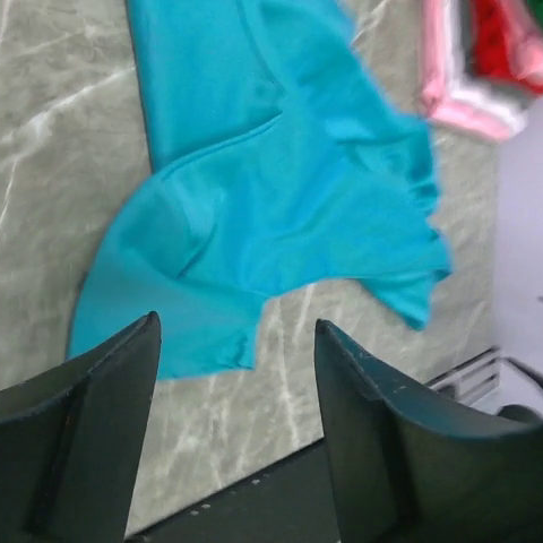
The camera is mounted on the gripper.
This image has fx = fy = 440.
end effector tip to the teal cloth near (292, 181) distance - 9.0 inches
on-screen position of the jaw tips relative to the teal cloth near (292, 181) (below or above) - below
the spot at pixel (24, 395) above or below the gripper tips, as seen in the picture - below
